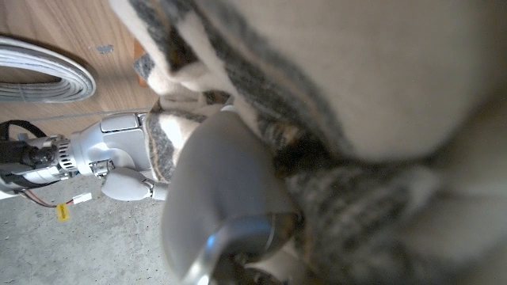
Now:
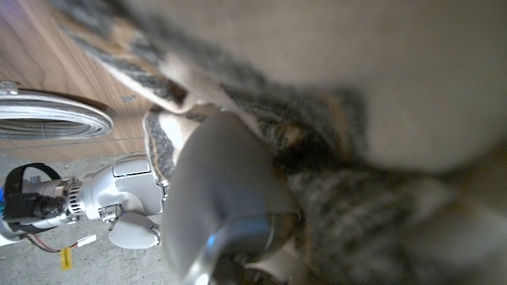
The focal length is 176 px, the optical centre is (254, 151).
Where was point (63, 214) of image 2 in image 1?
[54, 167]
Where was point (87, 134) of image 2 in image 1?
[69, 97]
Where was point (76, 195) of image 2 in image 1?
[65, 150]
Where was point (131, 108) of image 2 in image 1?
[111, 65]
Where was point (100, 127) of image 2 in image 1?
[81, 87]
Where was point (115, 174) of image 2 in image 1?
[103, 130]
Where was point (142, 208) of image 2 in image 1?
[134, 164]
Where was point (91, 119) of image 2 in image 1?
[69, 72]
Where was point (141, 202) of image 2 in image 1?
[132, 158]
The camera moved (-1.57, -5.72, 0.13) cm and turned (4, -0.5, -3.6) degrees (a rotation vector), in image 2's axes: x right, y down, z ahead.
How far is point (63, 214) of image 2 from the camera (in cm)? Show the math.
Same point in image 1: (54, 167)
Lens distortion: small, but non-square pixels can throw off triangulation
Estimated depth ≈ 24.0 cm
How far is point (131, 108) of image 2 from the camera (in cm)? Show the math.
Same point in image 1: (111, 65)
Lens distortion: small, but non-square pixels can throw off triangulation
Estimated depth ≈ 29.4 cm
